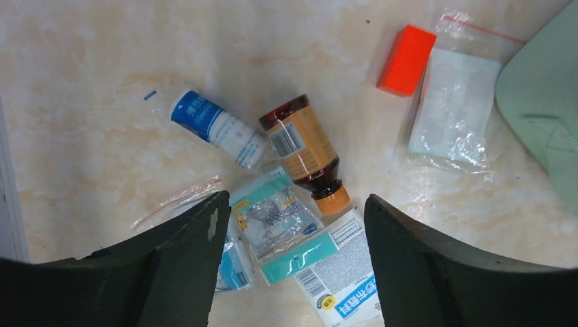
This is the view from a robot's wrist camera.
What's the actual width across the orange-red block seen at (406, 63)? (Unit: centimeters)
3.0 cm
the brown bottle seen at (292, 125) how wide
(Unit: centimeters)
4.2 cm
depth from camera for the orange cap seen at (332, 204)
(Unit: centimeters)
24.7 cm
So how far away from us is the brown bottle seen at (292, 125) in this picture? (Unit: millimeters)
226 mm
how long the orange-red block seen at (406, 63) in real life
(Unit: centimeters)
5.2 cm
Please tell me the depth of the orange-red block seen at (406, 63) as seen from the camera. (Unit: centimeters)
23.2 cm
